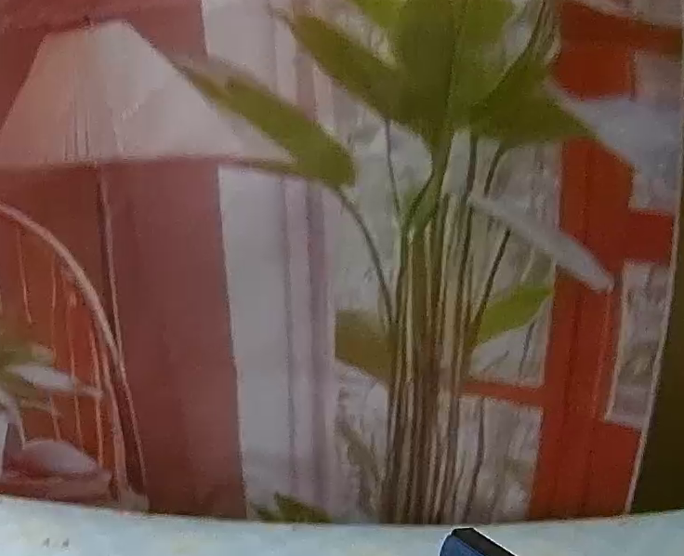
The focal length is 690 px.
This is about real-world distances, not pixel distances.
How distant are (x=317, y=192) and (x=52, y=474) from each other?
1.419 ft

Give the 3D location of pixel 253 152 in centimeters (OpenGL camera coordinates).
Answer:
(-7.2, 10.6, -57.4)

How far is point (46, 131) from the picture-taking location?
0.581m

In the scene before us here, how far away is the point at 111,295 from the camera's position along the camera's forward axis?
627mm

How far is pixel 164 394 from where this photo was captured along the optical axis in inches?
25.87

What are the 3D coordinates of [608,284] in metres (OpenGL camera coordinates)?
(0.232, -0.001, -0.573)

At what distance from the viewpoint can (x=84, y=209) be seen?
1.976 ft

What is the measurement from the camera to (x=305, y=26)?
53.7 centimetres

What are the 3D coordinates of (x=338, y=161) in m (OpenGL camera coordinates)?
(-0.001, 0.096, -0.570)

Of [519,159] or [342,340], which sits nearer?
[519,159]

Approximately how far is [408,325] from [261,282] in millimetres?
134

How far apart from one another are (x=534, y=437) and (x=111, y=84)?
493 millimetres

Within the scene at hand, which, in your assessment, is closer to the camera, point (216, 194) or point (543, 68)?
point (543, 68)

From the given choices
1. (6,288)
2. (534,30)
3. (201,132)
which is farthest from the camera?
(6,288)

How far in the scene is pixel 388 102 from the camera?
0.551m

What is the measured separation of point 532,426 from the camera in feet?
2.023

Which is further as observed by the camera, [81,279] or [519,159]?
[81,279]

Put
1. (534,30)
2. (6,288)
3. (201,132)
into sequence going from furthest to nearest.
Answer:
(6,288)
(201,132)
(534,30)

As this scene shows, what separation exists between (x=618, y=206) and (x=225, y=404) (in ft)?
1.334

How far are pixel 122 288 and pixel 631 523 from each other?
20.98 inches

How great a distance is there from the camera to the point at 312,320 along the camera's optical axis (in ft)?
2.026

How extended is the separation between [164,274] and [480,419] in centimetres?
31.8

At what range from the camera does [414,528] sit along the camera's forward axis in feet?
2.001
